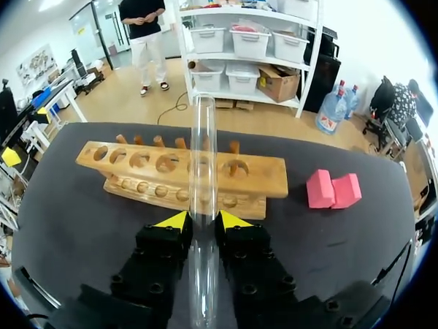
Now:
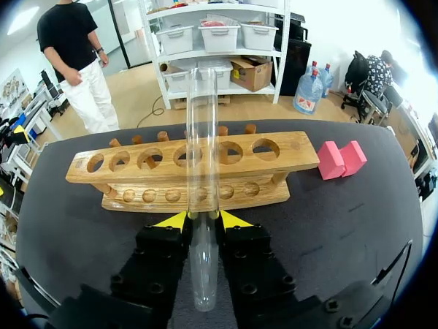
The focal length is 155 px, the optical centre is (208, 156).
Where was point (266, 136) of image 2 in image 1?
[240, 157]
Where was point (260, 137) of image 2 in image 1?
[234, 158]
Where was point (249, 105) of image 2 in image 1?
[271, 115]
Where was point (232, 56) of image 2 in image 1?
[261, 64]
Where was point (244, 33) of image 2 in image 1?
[275, 42]
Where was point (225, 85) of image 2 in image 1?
[251, 92]
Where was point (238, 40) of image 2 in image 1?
[268, 48]
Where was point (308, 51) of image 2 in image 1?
[337, 69]
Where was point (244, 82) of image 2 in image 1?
[269, 91]
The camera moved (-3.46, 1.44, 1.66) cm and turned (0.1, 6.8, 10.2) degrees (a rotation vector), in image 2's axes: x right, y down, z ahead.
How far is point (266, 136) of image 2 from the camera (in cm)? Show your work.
In image 1: (240, 157)
Lens distortion: small
Corrected for the turn = (240, 157) rotated by (-0.1, -6.8, -10.2) degrees = (221, 153)
Disparity in x = 221 - 266 = -45 px
Pixels from centre = 221 - 208 = 13 px
Depth = (focal length · move right - pixels from centre · move ahead) / disparity = (155 · (-3.46) - 13 · 1.66) / (-45) = (-536.3 - 21.58) / (-45) = -557.88 / (-45) = 12.4 cm
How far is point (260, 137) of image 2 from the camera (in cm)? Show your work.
In image 1: (234, 158)
Lens distortion: small
Corrected for the turn = (234, 158) rotated by (-0.1, -6.8, -10.2) degrees = (215, 155)
Disparity in x = 215 - 260 = -45 px
Pixels from centre = 215 - 208 = 7 px
Depth = (focal length · move right - pixels from centre · move ahead) / disparity = (155 · (-3.46) - 7 · 1.66) / (-45) = (-536.3 - 11.62) / (-45) = -547.92 / (-45) = 12.2 cm
